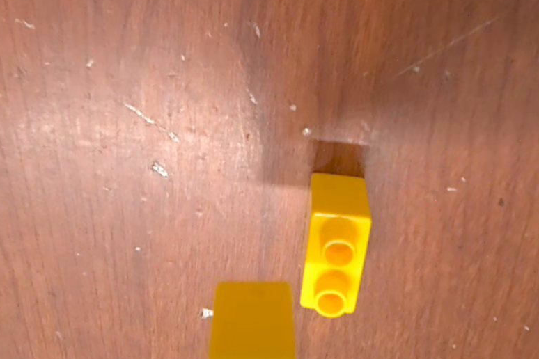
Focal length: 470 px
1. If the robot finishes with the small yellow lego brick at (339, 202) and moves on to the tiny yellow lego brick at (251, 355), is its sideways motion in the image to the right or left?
left
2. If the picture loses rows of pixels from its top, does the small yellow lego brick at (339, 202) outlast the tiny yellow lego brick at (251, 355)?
no
